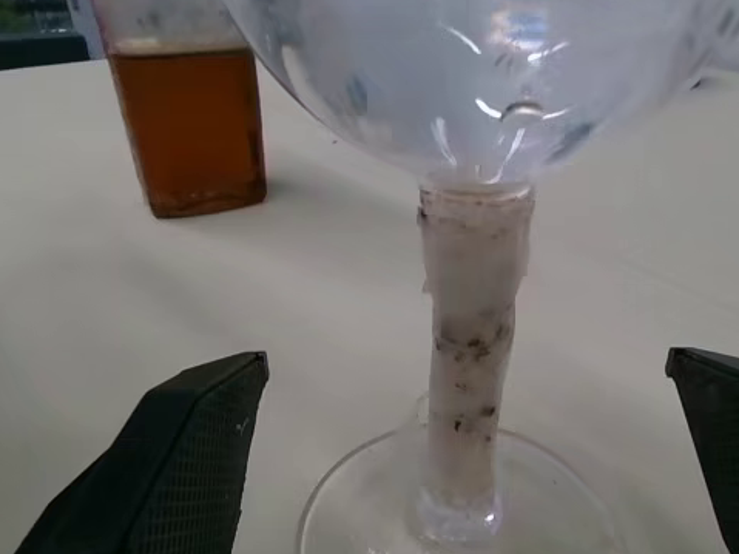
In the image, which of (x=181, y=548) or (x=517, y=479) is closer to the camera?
(x=181, y=548)

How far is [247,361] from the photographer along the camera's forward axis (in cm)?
9.3

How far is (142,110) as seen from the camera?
0.826 feet

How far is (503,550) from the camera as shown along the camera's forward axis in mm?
117

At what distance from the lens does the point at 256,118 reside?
10.67 inches

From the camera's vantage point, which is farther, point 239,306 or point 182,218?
point 182,218

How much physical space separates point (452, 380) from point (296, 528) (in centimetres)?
5.6

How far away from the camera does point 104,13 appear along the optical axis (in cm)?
23.4

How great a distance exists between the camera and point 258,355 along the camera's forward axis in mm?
97

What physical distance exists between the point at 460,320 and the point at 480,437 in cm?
2.9

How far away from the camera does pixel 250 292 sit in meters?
0.216

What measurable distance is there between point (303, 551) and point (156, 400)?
0.062 m

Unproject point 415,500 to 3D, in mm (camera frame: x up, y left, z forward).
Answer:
(-48, -10, 128)

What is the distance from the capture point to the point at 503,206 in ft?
0.254

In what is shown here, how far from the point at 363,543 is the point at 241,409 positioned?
5.2cm

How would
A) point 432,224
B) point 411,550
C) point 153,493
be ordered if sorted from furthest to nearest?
point 411,550 → point 432,224 → point 153,493

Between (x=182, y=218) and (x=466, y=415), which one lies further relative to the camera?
(x=182, y=218)

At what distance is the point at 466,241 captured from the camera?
79 mm

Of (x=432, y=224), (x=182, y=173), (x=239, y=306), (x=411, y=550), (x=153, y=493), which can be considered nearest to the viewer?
(x=153, y=493)

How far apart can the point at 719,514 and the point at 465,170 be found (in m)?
0.059

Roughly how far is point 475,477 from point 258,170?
20.2 centimetres

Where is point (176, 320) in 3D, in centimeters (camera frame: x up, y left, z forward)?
(-1.4, 6.2, 20.0)

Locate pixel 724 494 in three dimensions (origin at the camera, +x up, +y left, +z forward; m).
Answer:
(-0.030, -0.049, 0.079)
